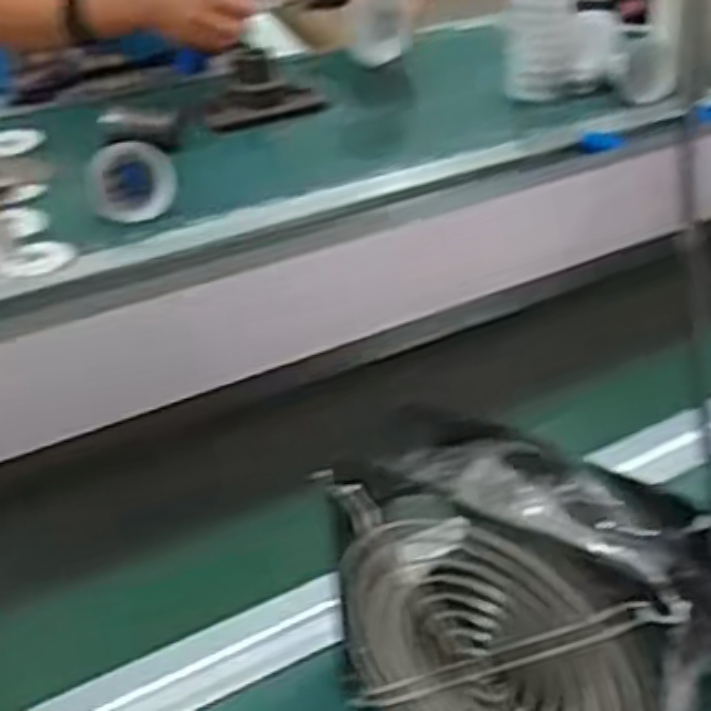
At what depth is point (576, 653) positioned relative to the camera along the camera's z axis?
0.390 meters

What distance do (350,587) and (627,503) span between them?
0.417 ft

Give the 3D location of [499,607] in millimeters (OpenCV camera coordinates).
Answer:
(56, 98, 411)

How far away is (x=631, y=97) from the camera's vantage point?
4.190 ft

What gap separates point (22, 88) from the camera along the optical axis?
146.2 cm

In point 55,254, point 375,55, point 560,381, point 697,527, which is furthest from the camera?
point 375,55

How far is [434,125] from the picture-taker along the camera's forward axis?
1182 mm

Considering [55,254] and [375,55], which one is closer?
[55,254]

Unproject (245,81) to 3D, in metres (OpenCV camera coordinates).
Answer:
(-0.126, -0.318, 1.299)

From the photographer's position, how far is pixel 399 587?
43.3 centimetres

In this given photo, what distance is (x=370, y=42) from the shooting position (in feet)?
4.177

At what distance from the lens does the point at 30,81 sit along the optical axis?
4.695ft

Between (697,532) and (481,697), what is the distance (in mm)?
115

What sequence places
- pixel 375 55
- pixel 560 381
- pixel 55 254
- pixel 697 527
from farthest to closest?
pixel 375 55 > pixel 55 254 > pixel 560 381 > pixel 697 527

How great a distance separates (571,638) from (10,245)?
27.53 inches

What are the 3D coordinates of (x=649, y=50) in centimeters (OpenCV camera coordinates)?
(34.2, -35.2, 126.3)

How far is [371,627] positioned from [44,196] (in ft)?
2.367

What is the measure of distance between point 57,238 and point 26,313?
169mm

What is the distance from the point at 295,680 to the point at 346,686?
0.080ft

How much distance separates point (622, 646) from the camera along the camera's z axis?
1.236 feet

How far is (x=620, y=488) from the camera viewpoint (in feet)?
1.317

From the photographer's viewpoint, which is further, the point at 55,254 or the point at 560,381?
the point at 55,254
